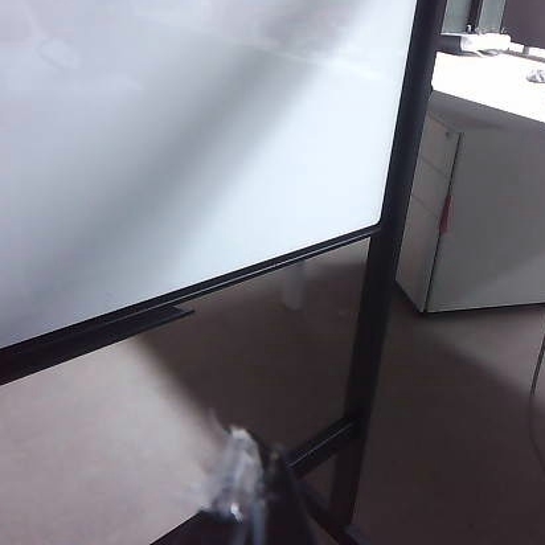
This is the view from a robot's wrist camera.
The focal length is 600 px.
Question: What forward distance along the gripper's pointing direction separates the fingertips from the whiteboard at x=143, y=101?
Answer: around 40.1 cm

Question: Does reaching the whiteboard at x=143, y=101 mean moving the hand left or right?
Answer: left

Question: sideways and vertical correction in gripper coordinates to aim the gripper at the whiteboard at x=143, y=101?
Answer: 13.3 cm to the left, 6.3 cm down

